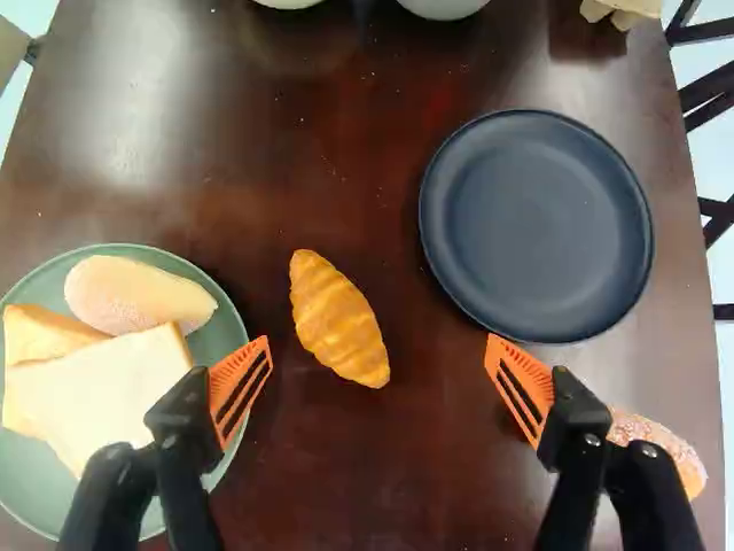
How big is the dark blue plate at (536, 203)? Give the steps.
Actual size ≈ 25.4 cm
Edge pixels: (536, 111), (536, 341)
Apparent size = 341 − 111 = 230 px
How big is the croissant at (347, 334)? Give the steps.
Actual size ≈ 12.4 cm
Edge pixels: (290, 277), (389, 376)
Apparent size = √((389 − 290)² + (376 − 277)²) = 140 px
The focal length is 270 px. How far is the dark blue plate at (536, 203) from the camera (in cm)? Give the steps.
Depth = focal length × actual size ÷ apparent size = 270 × 25.4 ÷ 230 = 29.8 cm
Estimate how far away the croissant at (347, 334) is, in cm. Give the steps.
Depth = focal length × actual size ÷ apparent size = 270 × 12.4 ÷ 140 = 23.9 cm
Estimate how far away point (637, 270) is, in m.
0.286
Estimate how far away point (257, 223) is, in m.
0.279
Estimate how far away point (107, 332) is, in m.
0.203
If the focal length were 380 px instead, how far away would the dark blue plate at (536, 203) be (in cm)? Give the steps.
Depth = focal length × actual size ÷ apparent size = 380 × 25.4 ÷ 230 = 42.0 cm
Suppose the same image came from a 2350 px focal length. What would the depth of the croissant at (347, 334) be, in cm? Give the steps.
Depth = focal length × actual size ÷ apparent size = 2350 × 12.4 ÷ 140 = 208.1 cm
